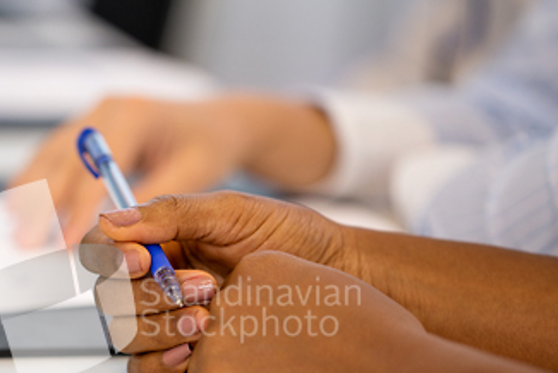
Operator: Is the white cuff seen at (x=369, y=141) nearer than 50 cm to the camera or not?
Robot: Nope
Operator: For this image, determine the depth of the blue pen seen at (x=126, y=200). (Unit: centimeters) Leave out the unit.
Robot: 65.2
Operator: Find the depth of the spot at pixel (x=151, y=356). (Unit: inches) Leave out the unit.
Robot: 23.2
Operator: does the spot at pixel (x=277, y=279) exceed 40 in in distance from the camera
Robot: Nope
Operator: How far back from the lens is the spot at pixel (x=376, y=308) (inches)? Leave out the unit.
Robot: 22.0
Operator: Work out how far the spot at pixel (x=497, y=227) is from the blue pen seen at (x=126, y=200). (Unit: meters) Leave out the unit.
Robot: 0.261
